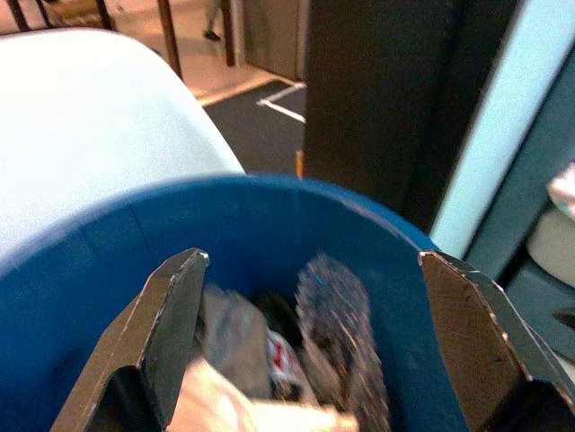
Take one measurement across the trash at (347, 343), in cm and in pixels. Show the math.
Actual size ≈ 5.8 cm
Edge pixels: (301, 353), (374, 338)
Size in pixels = √((374 − 301)² + (353 − 338)²) = 75 px
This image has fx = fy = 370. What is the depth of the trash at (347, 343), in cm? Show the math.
Depth = focal length × actual size ÷ size in pixels = 370 × 5.8 ÷ 75 = 28.6 cm
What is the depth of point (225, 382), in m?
0.253
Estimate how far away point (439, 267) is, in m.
0.099
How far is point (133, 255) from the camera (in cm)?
27.9
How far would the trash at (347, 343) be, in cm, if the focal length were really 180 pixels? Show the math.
Depth = focal length × actual size ÷ size in pixels = 180 × 5.8 ÷ 75 = 13.9 cm
